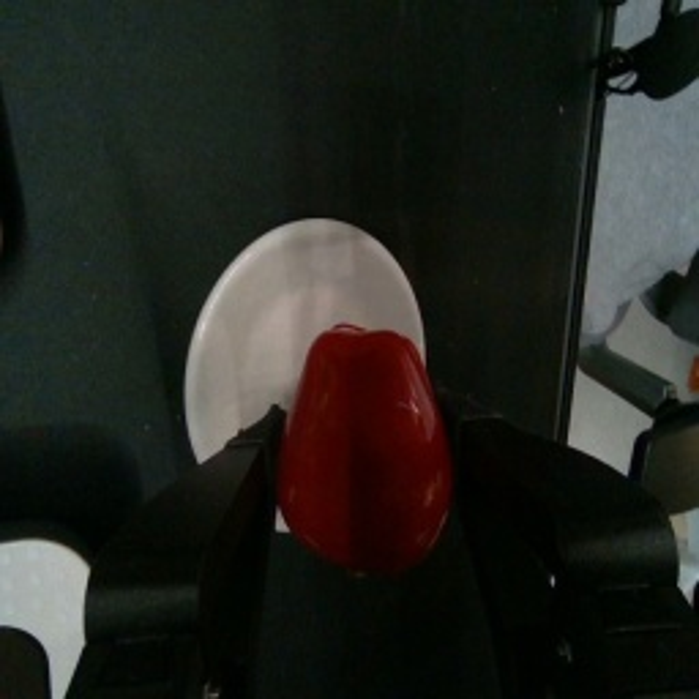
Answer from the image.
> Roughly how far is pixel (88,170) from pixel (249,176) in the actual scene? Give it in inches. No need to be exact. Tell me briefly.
Close to 2 inches.
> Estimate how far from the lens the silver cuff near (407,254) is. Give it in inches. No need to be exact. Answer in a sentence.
The camera can't see the silver cuff from here.
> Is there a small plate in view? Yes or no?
yes
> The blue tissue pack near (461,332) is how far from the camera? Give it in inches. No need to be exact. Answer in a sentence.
I don't see any blue tissue pack in this image.
